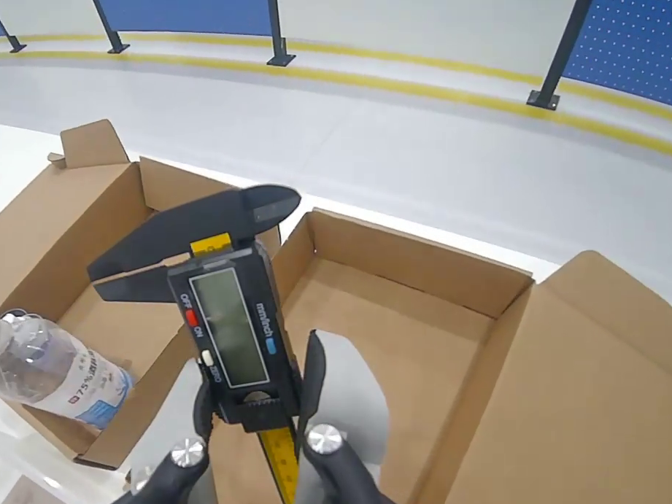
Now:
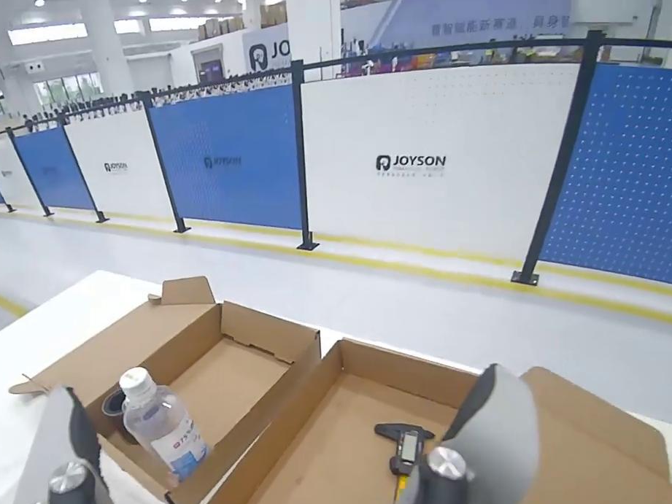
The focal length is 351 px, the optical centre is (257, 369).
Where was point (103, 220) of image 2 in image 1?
[19, 48]
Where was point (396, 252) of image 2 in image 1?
[392, 64]
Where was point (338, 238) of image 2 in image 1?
[318, 46]
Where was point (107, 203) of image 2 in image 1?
[20, 25]
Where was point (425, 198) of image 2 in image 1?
out of view
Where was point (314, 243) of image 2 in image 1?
[289, 56]
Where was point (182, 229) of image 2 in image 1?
[118, 48]
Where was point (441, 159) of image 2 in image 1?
out of view
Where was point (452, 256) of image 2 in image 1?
[460, 68]
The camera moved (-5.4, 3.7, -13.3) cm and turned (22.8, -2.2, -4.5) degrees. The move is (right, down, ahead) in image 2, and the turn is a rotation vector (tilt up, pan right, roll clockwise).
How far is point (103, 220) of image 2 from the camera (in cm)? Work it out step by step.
In image 1: (19, 48)
Lens distortion: too large to triangulate
Depth by eye ≈ 430.3 cm
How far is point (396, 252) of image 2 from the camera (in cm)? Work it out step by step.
In image 1: (392, 64)
Lens distortion: too large to triangulate
Depth by eye ≈ 242.5 cm
